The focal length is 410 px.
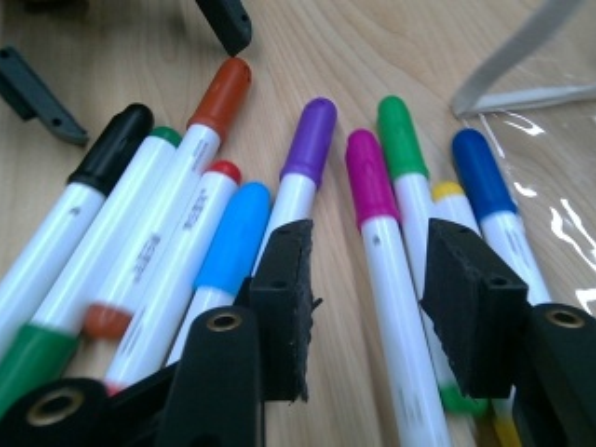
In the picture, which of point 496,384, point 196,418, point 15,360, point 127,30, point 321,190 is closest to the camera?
point 196,418

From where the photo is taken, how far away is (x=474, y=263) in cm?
7.5

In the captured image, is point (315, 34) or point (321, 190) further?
point (315, 34)

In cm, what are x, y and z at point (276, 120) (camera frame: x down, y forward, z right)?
(-4.9, 19.5, -1.0)

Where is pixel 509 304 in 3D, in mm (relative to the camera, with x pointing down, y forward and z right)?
(14, 68, 38)

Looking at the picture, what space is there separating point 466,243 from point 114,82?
190 mm

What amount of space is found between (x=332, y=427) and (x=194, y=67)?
0.180m

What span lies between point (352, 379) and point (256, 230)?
0.063 metres

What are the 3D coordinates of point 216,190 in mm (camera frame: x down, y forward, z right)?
(-12, 156, -30)

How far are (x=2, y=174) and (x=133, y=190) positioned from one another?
6.5 cm

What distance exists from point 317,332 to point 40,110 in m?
0.137

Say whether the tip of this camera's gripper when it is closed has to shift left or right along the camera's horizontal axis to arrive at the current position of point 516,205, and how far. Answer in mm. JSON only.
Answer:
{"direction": "right", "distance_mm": 69}

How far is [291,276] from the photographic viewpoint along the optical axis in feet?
0.248

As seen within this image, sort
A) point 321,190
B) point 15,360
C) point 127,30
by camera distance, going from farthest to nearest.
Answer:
1. point 127,30
2. point 321,190
3. point 15,360

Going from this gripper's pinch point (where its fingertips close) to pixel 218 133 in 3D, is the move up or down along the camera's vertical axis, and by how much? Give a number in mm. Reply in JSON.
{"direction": "up", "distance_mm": 47}

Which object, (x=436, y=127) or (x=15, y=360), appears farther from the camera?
(x=436, y=127)

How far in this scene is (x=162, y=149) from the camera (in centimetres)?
16.8

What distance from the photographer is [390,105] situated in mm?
179

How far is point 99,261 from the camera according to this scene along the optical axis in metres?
0.145

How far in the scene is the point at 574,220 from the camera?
16.6 centimetres

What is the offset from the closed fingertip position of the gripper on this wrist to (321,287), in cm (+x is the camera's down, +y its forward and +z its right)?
(1.6, 4.2, -1.0)

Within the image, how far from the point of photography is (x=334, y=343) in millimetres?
143

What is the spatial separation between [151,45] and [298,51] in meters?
0.078

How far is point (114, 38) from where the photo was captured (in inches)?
8.76

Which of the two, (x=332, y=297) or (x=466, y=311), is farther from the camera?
(x=332, y=297)

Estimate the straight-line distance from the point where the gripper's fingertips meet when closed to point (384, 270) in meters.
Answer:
0.032

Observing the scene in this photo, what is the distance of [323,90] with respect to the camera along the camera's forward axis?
205 mm
